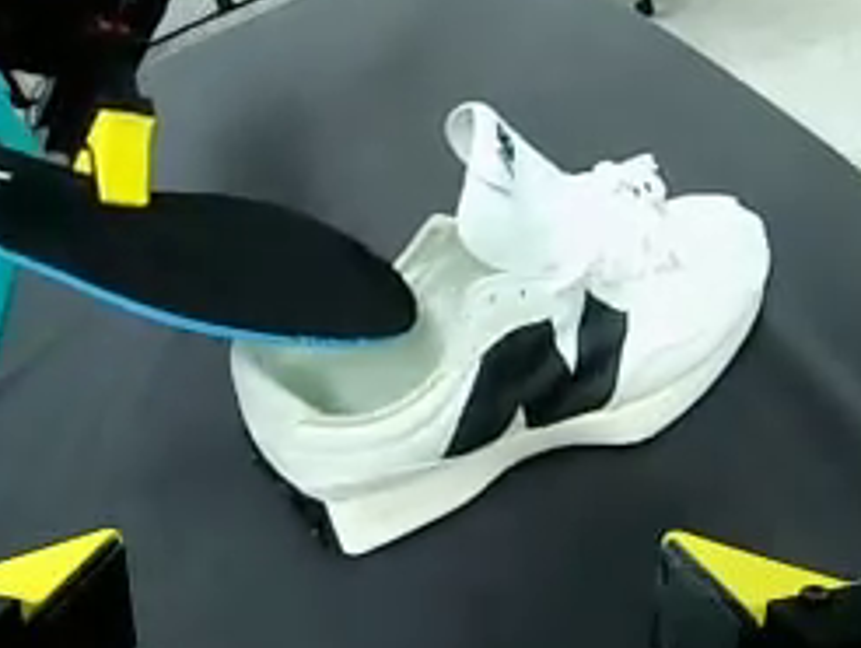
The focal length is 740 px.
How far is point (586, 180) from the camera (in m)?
0.35
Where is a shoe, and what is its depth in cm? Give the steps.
Pixel: (586, 299)
Endpoints: (325, 524), (656, 171)
Apparent size = √((656 - 325)² + (524 - 171)²) = 484 px
Actual size ≈ 24.2 cm
Depth = focal length × actual size / apparent size = 740 × 24.2 / 484 = 37.0 cm
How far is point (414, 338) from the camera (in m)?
0.34
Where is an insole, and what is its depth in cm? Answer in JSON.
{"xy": [243, 267], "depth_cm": 29.1}
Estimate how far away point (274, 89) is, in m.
0.80
